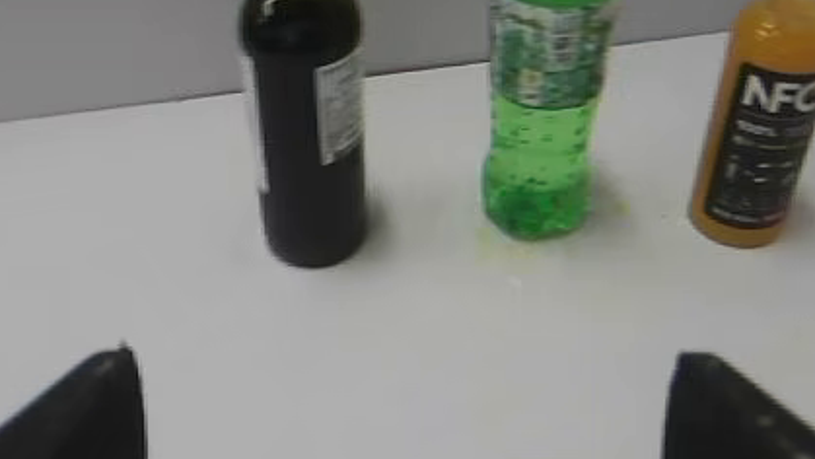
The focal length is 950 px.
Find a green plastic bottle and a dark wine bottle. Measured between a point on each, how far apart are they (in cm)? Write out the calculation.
Green plastic bottle: pixel (555, 61), depth ≈ 47.0 cm
Dark wine bottle: pixel (306, 102), depth ≈ 45.7 cm
Gap in the image plane ≈ 12.4 cm
Depth gap = 47.0 − 45.7 = 1.3 cm
Straight-line distance = √(gap in the image plane² + depth gap²) = √(12.4² + 1.3²) = 12.5 cm
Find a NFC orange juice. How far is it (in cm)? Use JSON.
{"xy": [771, 102], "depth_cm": 47.6}
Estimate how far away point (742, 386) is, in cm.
10.6
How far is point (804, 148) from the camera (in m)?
0.499
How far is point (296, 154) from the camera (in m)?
0.483
